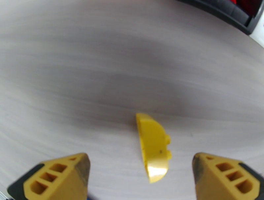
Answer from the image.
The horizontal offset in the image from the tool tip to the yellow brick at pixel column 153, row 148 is 1cm to the right.
